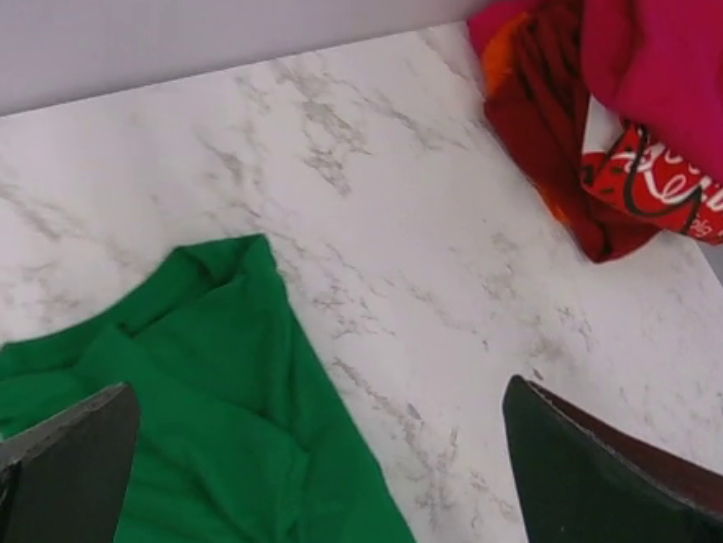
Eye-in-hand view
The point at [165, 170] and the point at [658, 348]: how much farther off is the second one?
14.4 cm
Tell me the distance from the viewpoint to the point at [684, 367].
63.2 cm
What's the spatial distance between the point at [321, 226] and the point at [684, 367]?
38.4 cm
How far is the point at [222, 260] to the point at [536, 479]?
35.8 cm
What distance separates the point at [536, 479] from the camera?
12.7 cm
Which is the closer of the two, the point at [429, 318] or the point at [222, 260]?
the point at [222, 260]
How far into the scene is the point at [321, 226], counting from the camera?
52.1 cm
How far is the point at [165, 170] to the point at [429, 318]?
23.8 cm
